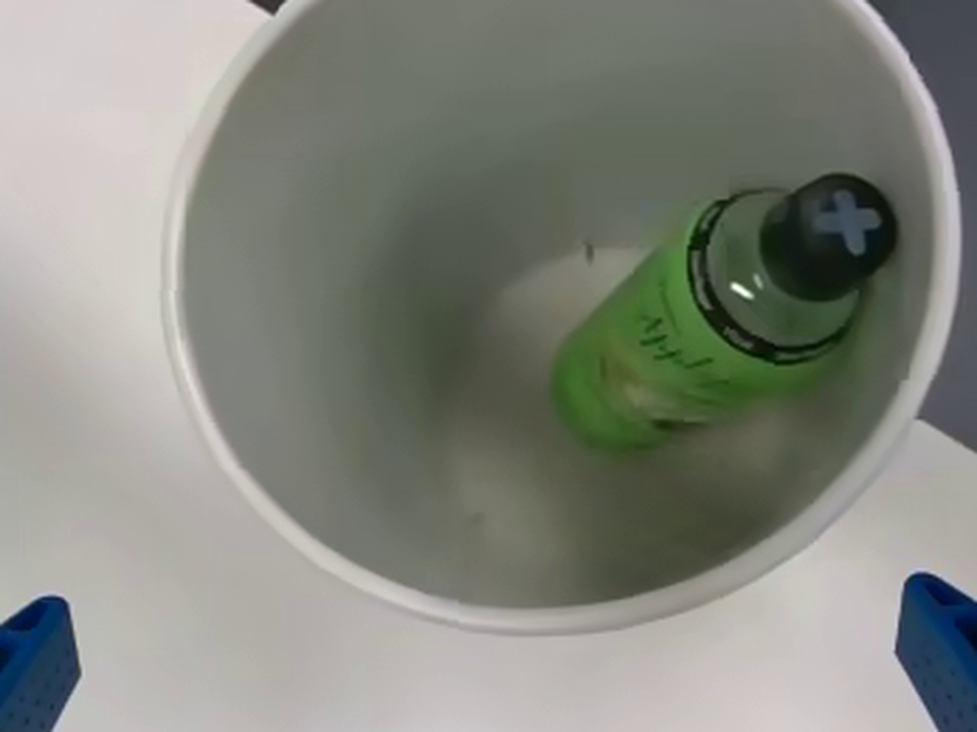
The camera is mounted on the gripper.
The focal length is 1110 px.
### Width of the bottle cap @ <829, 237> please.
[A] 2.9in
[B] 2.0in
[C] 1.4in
[C] 1.4in

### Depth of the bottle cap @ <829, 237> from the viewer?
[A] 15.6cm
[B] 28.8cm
[B] 28.8cm

